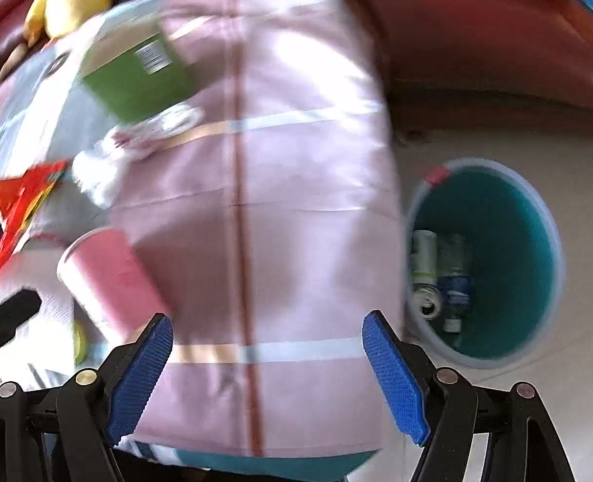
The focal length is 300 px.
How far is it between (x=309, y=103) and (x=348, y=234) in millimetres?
138

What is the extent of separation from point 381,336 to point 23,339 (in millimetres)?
367

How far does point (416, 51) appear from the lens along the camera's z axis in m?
0.42

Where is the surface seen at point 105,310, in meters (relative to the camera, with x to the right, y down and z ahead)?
(-0.138, 0.051, 0.182)

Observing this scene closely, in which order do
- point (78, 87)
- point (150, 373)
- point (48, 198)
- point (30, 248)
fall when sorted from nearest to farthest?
point (150, 373)
point (30, 248)
point (48, 198)
point (78, 87)

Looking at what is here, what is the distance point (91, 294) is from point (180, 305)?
77 mm

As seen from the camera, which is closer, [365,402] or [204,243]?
[365,402]

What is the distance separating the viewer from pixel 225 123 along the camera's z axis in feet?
0.91

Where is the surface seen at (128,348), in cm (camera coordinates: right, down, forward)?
(-5.4, 3.6, 8.3)

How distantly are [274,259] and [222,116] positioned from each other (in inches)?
6.23

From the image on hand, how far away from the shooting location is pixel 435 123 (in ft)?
2.04

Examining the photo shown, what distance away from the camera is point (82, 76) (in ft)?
0.68

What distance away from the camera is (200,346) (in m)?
0.23

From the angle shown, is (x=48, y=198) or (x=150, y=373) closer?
(x=150, y=373)

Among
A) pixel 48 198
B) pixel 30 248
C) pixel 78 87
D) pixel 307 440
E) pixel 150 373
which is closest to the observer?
pixel 150 373

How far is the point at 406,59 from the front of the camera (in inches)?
16.77

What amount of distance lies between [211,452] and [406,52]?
23.84 inches

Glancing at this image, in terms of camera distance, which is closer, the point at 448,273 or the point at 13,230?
the point at 13,230

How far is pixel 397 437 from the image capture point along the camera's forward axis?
604 mm

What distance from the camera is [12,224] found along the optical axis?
253 millimetres

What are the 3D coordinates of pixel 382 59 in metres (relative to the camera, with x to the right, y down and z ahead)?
(0.151, -0.301, 0.425)

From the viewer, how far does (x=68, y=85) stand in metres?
0.35

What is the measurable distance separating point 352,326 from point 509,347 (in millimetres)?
222
